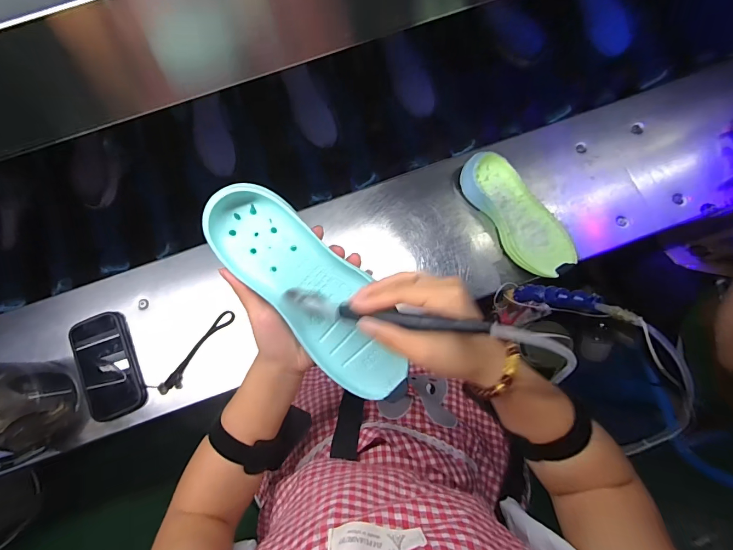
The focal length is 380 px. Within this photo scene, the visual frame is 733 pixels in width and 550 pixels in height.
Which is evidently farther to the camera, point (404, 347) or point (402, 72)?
point (402, 72)

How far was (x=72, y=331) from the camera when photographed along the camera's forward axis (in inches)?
21.96

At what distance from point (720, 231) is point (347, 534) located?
940 mm

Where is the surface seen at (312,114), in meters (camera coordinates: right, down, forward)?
(-0.102, -0.294, 0.692)

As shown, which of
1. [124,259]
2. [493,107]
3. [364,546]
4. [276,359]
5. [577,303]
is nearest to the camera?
[364,546]

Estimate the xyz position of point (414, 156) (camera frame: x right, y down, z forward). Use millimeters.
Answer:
(89, -228, 735)

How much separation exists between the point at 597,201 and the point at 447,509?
57.9 cm

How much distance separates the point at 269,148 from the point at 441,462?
62.9 cm

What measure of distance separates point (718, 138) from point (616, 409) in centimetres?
76.4

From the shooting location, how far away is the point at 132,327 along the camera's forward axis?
581mm

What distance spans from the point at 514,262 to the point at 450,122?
291mm

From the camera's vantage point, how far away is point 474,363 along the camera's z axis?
0.281m

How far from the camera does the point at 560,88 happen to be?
0.736 m

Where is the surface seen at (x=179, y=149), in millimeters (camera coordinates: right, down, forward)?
(-332, -220, 648)

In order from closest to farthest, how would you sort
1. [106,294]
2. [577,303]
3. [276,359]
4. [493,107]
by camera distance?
[276,359] < [577,303] < [106,294] < [493,107]

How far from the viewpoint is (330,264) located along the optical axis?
340 mm

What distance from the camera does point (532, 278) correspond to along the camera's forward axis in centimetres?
60.7

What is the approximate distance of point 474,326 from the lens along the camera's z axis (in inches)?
10.09

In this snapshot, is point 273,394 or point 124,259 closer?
point 273,394

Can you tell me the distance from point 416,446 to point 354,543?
0.198m

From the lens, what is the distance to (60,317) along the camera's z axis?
1.879 feet

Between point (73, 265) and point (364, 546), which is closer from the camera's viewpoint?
point (364, 546)

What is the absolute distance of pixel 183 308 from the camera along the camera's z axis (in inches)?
23.88
